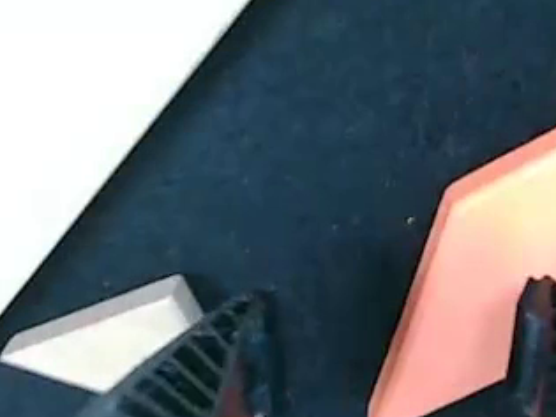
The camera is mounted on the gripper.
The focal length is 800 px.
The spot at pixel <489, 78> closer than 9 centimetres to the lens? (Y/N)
N
